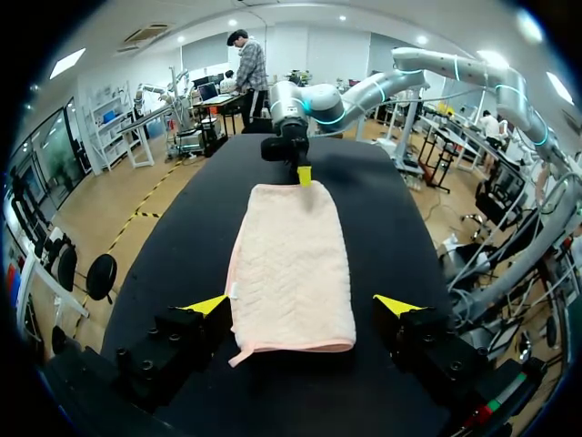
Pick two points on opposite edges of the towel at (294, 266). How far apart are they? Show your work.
Real size ≈ 20.4 cm
Edges: (227, 274), (348, 261)
Size in pixels = √((348 − 227)² + (274 − 261)²) = 122 px
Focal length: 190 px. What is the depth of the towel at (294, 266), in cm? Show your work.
Distance = focal length × real size / size in pixels = 190 × 20.4 / 122 = 31.8 cm
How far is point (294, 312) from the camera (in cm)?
24.2
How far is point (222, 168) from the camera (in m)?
0.56
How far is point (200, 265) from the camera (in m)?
0.32
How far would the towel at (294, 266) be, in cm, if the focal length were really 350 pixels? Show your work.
Distance = focal length × real size / size in pixels = 350 × 20.4 / 122 = 58.5 cm
